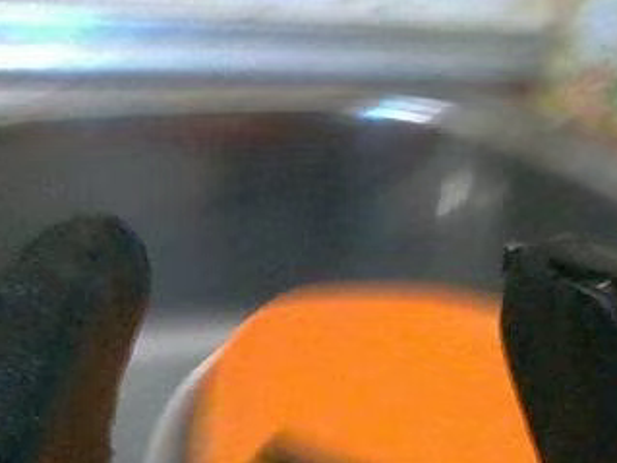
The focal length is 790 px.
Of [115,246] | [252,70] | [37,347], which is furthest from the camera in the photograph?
[252,70]

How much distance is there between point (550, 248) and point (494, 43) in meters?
0.471

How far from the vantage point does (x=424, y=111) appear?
44.7cm

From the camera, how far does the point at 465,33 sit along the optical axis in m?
0.538

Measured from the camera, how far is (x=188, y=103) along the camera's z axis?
409 millimetres

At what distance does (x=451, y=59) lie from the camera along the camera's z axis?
513mm

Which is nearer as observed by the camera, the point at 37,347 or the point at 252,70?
the point at 37,347

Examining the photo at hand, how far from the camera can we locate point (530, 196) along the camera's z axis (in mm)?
433

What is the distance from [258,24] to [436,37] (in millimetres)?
125

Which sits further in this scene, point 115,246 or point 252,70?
point 252,70

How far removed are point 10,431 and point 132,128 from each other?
1.158 ft

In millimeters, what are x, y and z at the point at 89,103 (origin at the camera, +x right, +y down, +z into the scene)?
(-111, -64, 390)

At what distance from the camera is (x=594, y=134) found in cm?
45.6

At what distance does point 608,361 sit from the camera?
7.7 centimetres

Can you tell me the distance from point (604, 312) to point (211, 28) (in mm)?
420

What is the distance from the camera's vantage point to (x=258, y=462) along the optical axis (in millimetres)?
263

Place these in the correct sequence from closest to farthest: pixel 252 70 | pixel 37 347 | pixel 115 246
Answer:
pixel 37 347
pixel 115 246
pixel 252 70

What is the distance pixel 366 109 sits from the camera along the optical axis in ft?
1.451

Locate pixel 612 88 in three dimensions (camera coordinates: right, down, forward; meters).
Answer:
(0.177, -0.083, 0.465)

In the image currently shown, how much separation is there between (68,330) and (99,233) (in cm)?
2.3

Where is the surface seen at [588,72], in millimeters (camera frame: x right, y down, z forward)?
(164, -93, 466)

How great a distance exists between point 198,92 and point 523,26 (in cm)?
26.5
